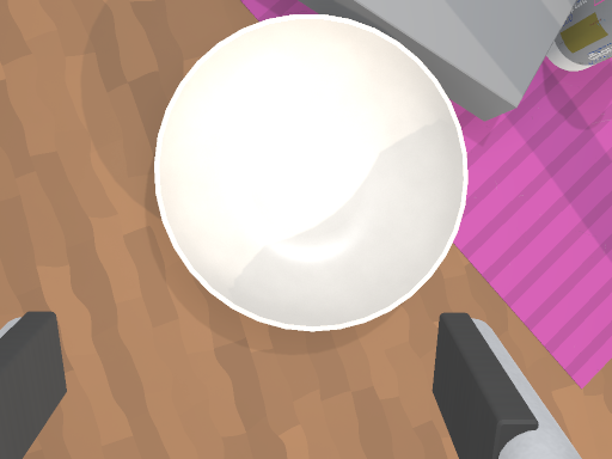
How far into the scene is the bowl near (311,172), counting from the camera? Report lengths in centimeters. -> 37.3 centimetres.
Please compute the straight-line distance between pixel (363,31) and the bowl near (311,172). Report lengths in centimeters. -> 9.5 centimetres.
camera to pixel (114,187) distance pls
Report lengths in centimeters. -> 36.0 centimetres.
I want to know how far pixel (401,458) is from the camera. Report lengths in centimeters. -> 38.7 centimetres.
